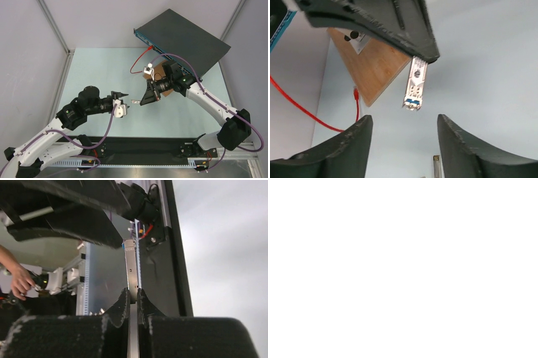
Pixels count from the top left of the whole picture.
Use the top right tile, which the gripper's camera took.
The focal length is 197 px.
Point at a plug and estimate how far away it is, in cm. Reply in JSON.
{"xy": [414, 85], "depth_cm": 17.0}
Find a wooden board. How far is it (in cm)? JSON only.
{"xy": [372, 70], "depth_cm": 57.4}
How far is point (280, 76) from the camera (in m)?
0.63
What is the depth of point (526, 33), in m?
0.37
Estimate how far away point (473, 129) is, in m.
0.38
